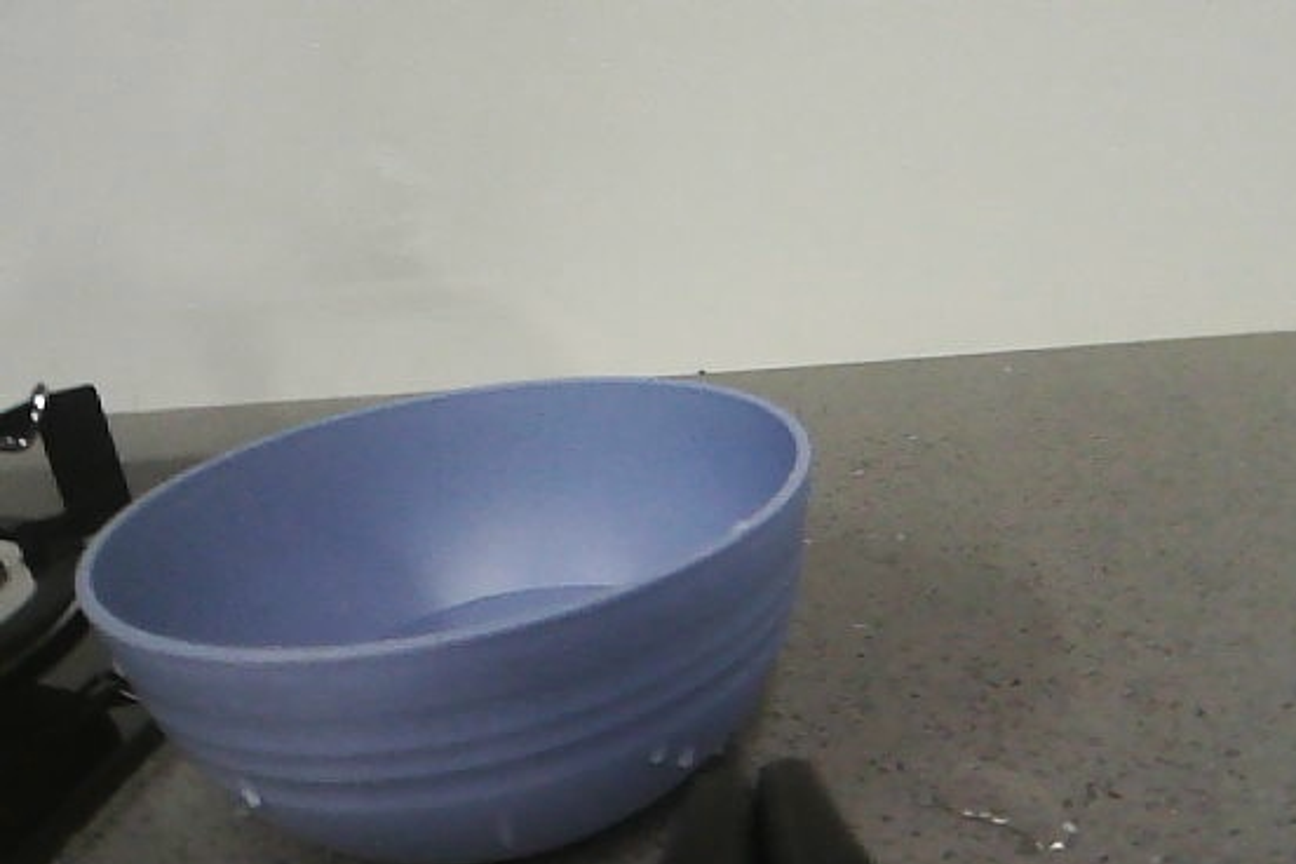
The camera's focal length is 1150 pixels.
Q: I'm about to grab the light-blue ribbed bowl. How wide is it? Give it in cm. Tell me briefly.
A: 11.9 cm, roughly.
